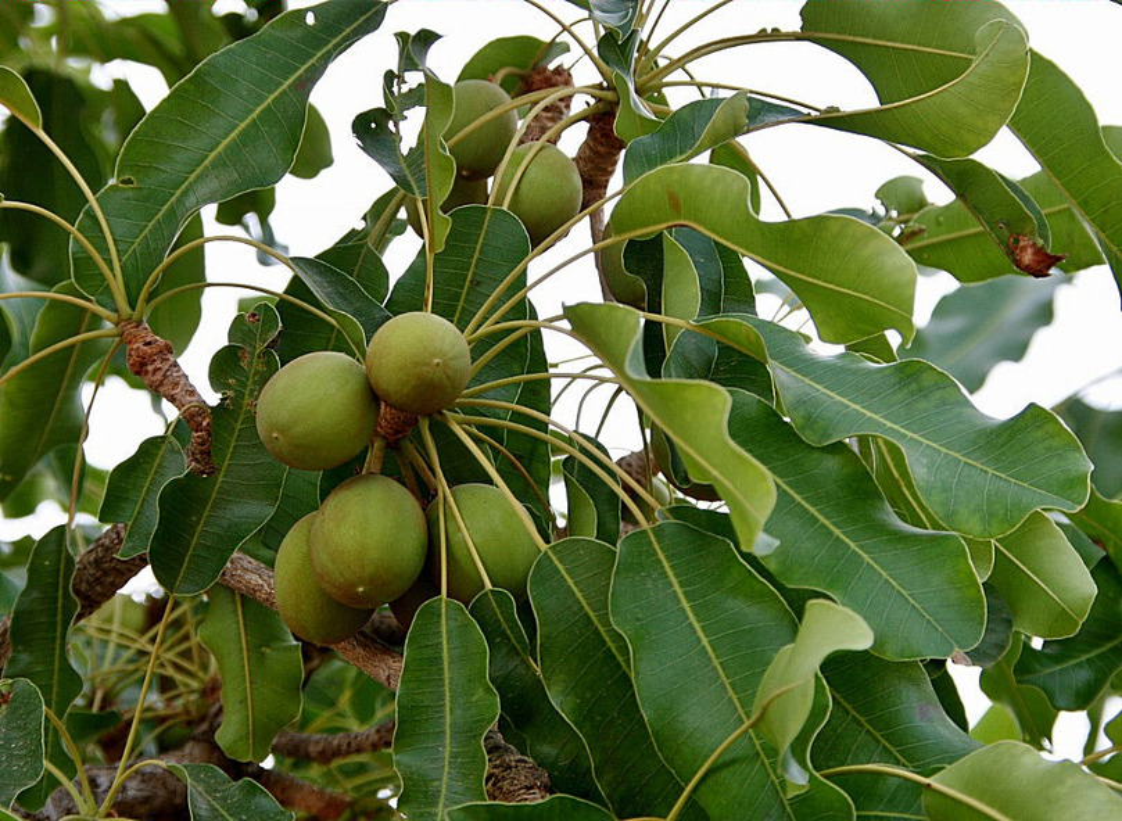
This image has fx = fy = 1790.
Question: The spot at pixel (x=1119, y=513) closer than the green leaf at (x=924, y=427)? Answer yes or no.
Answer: No

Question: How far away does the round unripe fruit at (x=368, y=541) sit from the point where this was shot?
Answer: 584 millimeters

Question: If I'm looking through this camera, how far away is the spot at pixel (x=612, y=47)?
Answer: 650 millimeters

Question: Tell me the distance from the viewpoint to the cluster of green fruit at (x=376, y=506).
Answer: 593 millimeters

